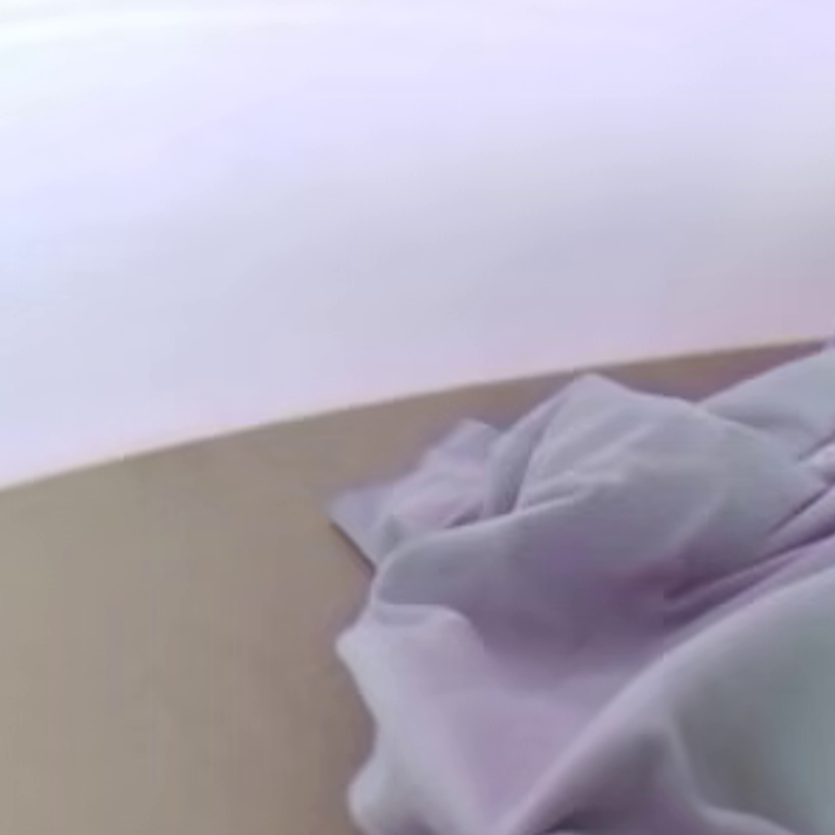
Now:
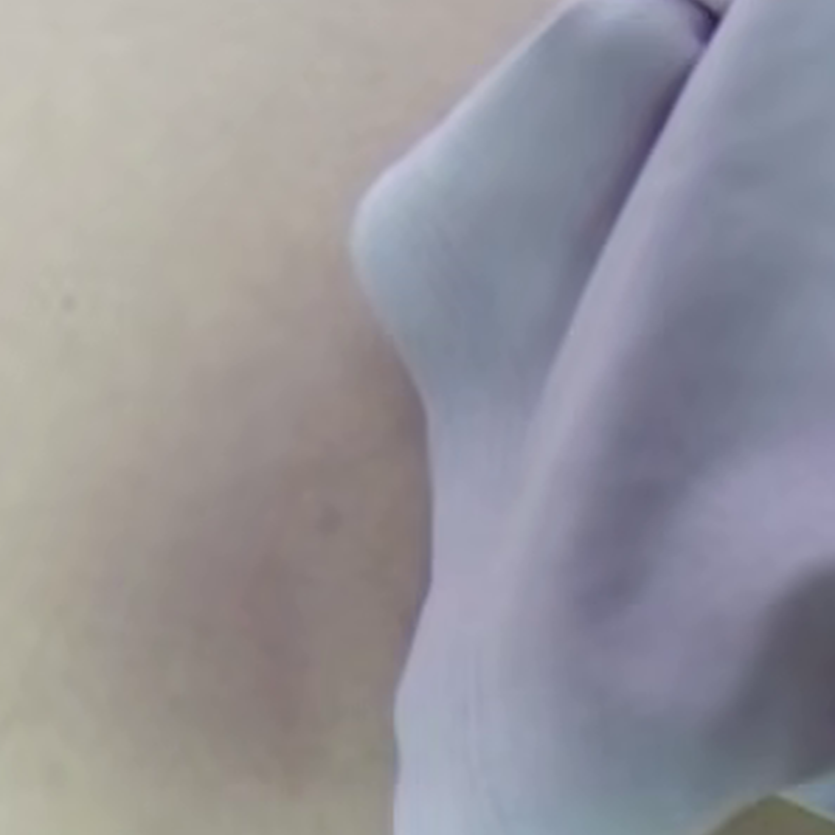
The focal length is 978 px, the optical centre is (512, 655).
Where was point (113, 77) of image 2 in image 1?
out of view
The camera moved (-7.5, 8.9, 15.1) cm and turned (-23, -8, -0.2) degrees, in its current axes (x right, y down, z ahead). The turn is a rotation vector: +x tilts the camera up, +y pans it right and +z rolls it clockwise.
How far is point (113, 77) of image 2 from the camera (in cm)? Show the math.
In image 1: out of view, so can't triangulate
Estimated depth ≈ 18.2 cm
